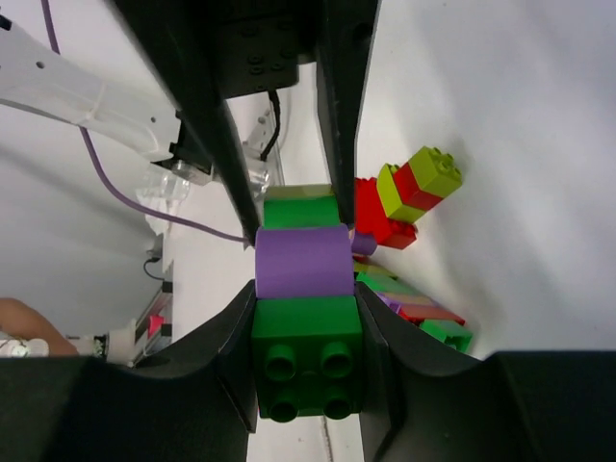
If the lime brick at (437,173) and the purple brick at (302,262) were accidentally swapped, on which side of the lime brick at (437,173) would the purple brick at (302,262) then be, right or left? right
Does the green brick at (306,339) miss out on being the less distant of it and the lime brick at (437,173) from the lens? no
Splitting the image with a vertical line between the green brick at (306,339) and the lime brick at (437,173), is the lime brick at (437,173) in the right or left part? right
